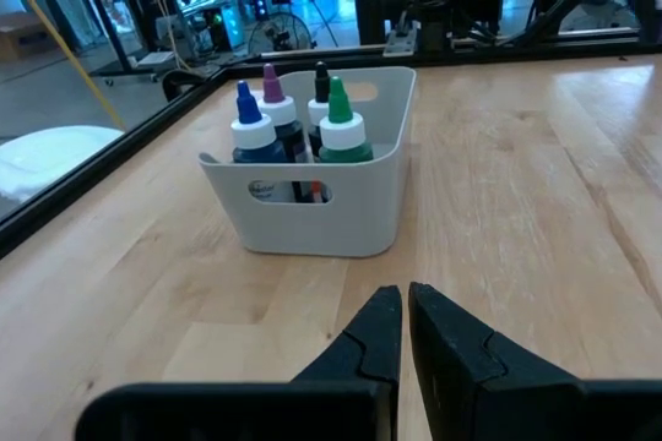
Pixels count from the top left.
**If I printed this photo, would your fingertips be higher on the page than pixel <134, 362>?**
Yes.

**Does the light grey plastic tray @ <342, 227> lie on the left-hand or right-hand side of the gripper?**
I'd say left.

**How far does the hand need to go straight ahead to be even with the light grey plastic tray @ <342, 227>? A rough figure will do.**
Around 6 in forward.

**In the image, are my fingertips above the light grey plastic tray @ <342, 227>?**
No.

